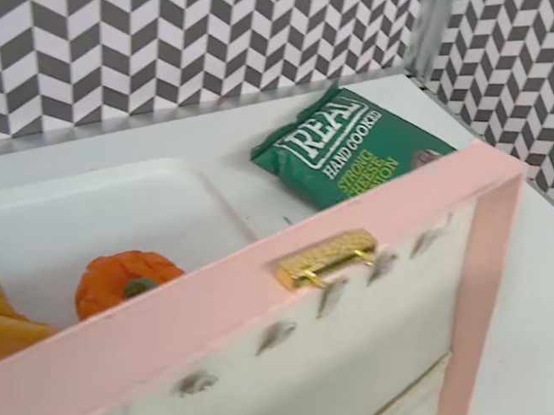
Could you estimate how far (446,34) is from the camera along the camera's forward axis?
2.539 ft

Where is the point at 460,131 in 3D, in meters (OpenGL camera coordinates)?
(0.244, 0.093, -0.717)

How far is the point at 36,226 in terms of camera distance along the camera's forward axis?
491mm

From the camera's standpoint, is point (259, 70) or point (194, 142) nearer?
point (194, 142)

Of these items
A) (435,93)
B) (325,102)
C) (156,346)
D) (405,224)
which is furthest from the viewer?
(435,93)

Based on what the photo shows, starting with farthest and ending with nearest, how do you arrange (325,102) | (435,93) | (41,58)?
(435,93)
(325,102)
(41,58)

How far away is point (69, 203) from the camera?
0.513 metres

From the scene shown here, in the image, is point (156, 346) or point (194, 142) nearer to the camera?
point (156, 346)

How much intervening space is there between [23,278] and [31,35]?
19.3 centimetres

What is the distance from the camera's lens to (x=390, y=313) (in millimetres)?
260

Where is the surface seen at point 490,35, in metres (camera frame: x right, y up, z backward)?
(0.286, 0.214, -0.718)

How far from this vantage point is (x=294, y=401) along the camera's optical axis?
23.4 cm

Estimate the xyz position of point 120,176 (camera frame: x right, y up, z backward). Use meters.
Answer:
(-0.127, 0.023, -0.541)

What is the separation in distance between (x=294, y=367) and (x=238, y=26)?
0.476 metres

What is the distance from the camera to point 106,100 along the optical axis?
0.596m

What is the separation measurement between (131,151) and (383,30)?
386mm

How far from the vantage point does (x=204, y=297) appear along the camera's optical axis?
17.1 cm

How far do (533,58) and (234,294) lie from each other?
64.0cm

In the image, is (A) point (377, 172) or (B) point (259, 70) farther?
(B) point (259, 70)

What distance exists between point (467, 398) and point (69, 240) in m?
0.323

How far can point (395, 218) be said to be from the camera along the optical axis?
0.681 feet

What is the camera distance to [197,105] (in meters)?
0.657

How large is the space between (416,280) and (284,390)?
0.260 feet
